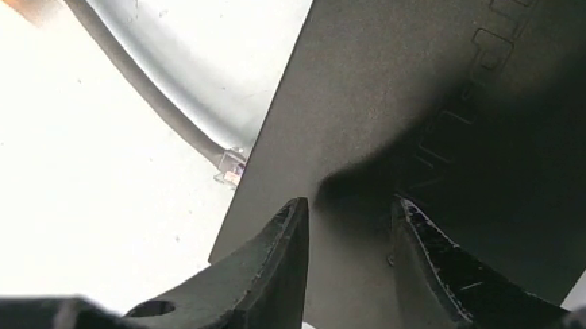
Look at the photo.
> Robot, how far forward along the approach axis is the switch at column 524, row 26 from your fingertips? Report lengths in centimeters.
2.4
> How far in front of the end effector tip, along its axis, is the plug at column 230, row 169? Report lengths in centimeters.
2.2
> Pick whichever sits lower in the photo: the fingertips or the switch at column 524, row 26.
the fingertips
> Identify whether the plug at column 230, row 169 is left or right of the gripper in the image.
left
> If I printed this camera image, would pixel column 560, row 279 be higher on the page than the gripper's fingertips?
no
